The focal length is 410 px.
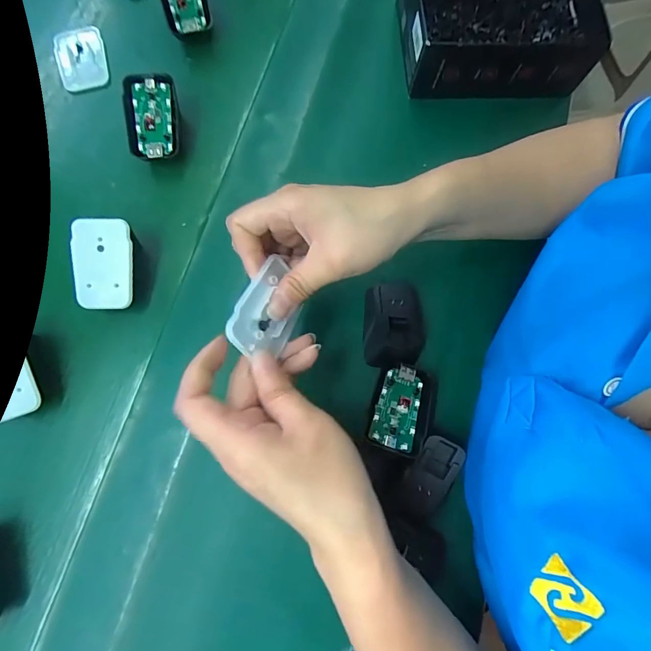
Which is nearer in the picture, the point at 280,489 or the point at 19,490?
the point at 280,489

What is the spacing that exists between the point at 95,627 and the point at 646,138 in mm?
489

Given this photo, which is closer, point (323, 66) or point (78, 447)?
point (78, 447)

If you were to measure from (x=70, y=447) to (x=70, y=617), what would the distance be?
117mm

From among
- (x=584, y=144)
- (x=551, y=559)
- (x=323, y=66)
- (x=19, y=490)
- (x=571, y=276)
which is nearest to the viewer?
(x=551, y=559)

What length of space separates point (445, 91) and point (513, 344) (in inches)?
11.02

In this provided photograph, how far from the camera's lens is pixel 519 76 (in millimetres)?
377

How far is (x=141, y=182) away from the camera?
369 mm

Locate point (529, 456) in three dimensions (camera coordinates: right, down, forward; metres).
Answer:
(0.098, 0.063, 0.194)

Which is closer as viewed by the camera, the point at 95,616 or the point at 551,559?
the point at 551,559

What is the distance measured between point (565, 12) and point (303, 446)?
48.5 cm

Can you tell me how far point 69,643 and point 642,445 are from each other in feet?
1.21

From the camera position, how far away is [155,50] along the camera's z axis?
0.40 metres

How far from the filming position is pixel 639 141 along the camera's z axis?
259 millimetres

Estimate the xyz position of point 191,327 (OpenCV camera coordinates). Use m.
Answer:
(-0.110, 0.001, 0.332)

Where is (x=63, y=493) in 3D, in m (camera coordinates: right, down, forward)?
(-0.203, 0.130, 0.313)

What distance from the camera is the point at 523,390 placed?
0.21m

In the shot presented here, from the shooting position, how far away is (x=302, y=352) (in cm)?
25.1

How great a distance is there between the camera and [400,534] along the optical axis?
27.8 centimetres

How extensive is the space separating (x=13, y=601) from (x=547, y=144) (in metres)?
0.51

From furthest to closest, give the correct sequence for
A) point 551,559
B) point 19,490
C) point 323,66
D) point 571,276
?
point 323,66
point 19,490
point 571,276
point 551,559

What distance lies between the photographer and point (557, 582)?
165mm

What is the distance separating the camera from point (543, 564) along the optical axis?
0.556 feet
